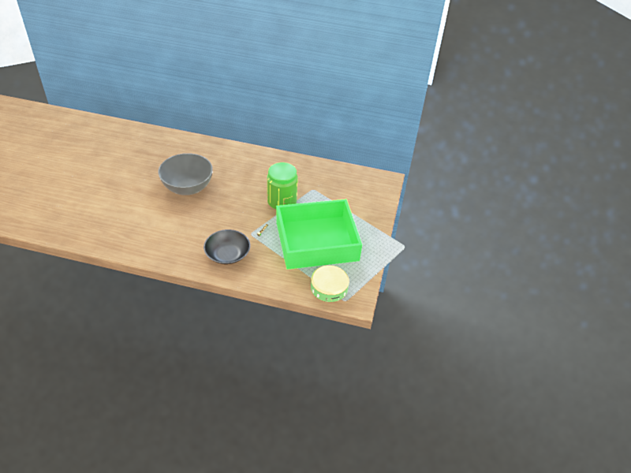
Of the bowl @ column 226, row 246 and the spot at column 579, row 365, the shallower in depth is the bowl @ column 226, row 246.
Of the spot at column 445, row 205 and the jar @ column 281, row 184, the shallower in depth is the jar @ column 281, row 184.
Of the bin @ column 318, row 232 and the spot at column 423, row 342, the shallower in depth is the bin @ column 318, row 232.
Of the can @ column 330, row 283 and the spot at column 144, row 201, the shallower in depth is the can @ column 330, row 283.
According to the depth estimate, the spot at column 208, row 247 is 4.6 feet from the camera.
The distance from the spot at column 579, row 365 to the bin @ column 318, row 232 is 4.3 feet.
